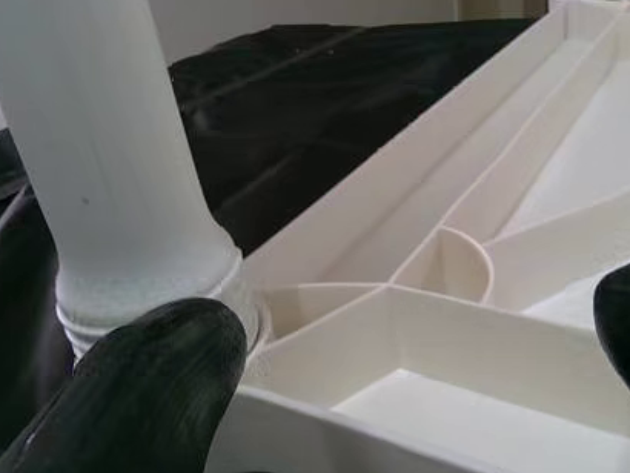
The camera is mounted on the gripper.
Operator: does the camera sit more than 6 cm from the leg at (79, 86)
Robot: yes
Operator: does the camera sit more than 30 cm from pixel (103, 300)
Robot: no
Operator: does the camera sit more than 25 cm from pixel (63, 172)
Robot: no
